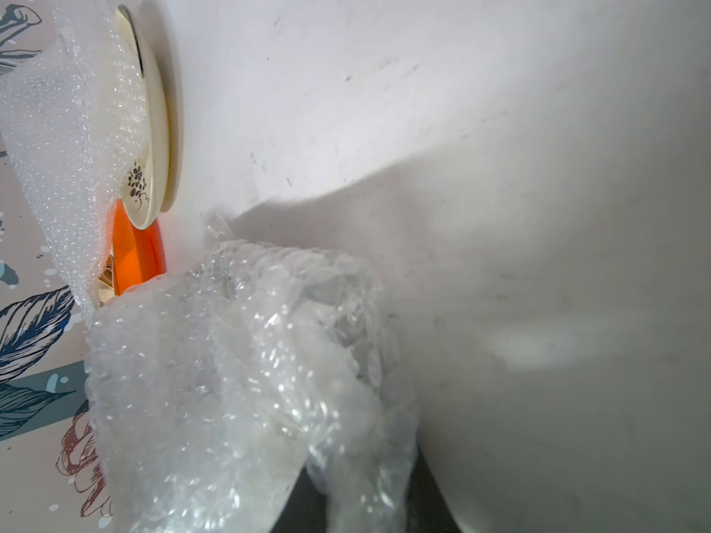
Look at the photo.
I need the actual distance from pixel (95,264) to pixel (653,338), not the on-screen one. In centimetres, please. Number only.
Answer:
44.5
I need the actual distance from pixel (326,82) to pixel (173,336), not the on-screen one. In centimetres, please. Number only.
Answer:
11.7
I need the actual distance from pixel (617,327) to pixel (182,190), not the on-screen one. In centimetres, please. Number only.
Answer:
25.2
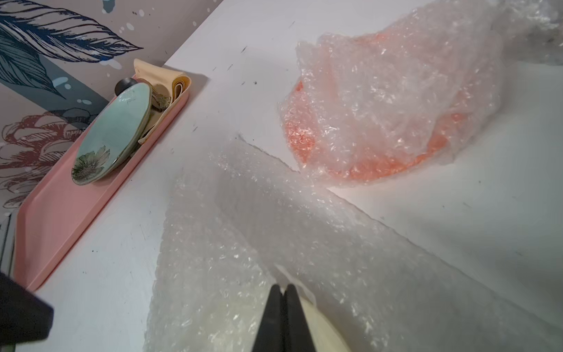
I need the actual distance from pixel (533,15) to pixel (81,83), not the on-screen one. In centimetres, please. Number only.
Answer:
71.2
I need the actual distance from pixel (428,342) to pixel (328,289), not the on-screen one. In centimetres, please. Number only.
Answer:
6.1
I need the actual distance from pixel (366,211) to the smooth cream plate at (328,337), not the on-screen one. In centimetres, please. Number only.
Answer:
8.4
